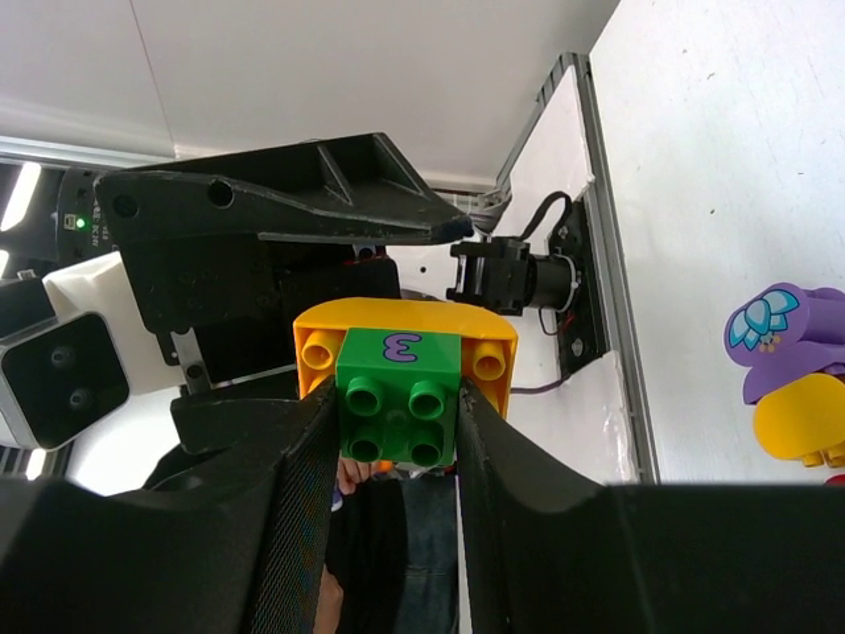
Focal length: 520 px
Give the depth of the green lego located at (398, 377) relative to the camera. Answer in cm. 13.0
